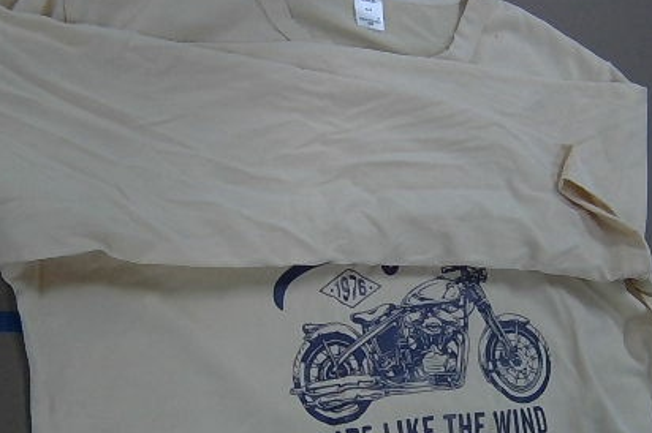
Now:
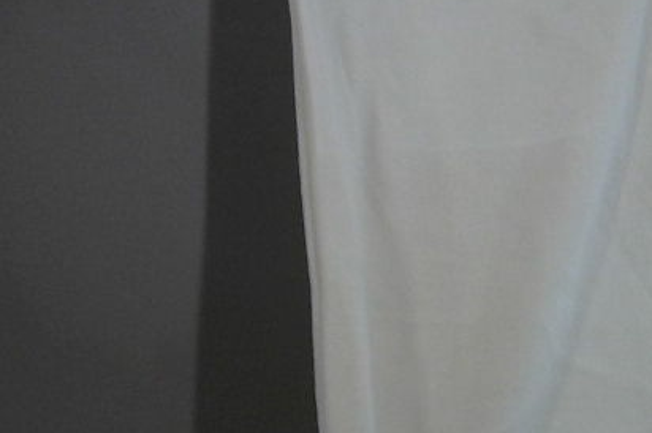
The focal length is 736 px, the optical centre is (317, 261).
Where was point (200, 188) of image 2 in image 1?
out of view
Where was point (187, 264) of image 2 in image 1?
out of view
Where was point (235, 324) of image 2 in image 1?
out of view
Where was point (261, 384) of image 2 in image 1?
out of view
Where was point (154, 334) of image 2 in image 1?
out of view
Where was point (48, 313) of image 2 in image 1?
out of view
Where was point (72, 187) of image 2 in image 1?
out of view
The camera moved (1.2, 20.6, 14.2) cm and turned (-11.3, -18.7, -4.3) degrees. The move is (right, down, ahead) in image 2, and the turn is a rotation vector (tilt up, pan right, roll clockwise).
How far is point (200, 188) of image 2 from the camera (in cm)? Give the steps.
Match in image 1: out of view, so can't triangulate
Depth ≈ 21.0 cm
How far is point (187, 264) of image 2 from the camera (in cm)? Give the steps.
Match in image 1: out of view, so can't triangulate
Depth ≈ 20.8 cm
